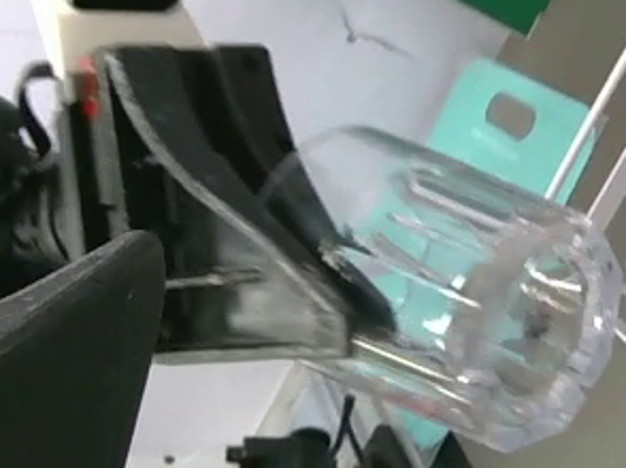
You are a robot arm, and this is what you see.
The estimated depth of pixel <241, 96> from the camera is 0.284 m.
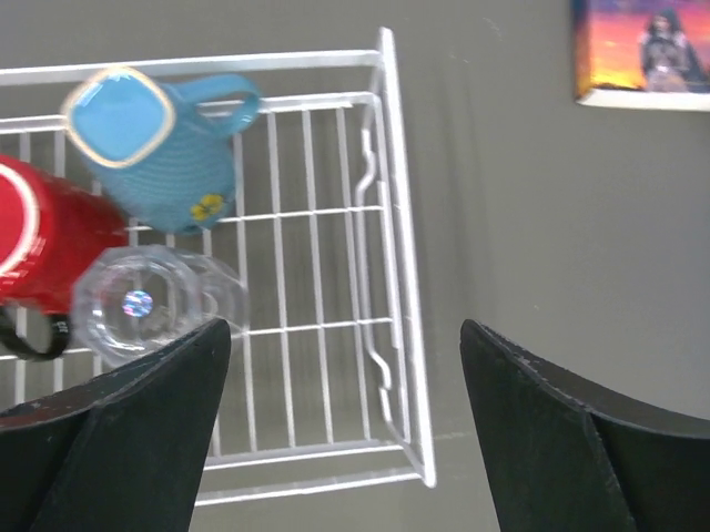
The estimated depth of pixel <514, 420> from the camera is 0.101 m.
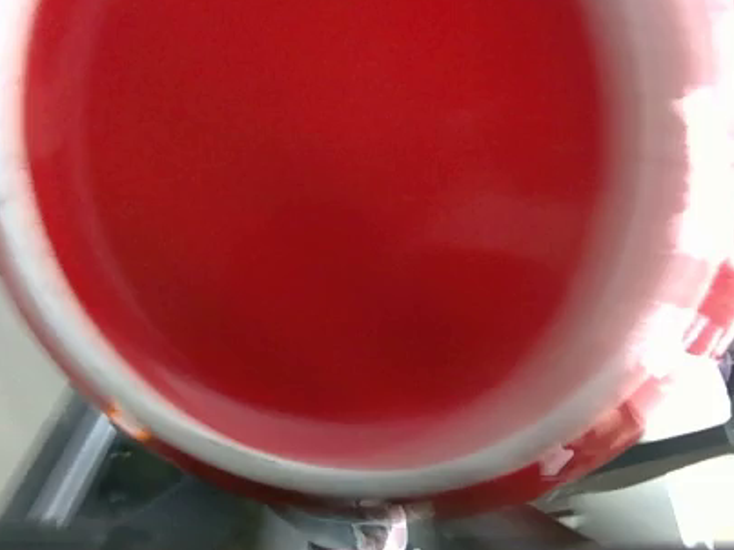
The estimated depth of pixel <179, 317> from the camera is 0.083 m.
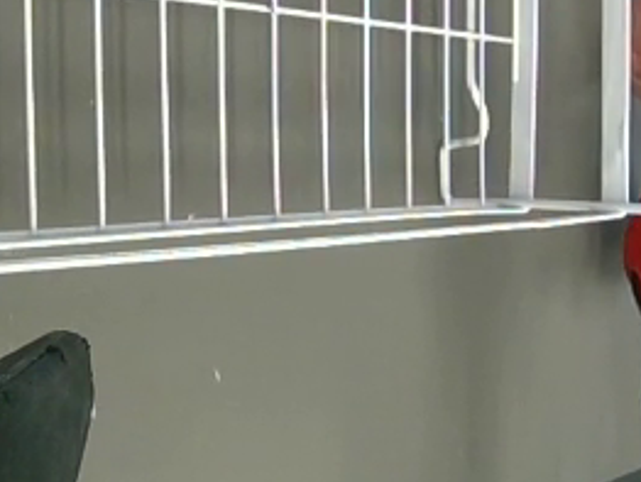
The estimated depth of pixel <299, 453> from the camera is 0.465 m.
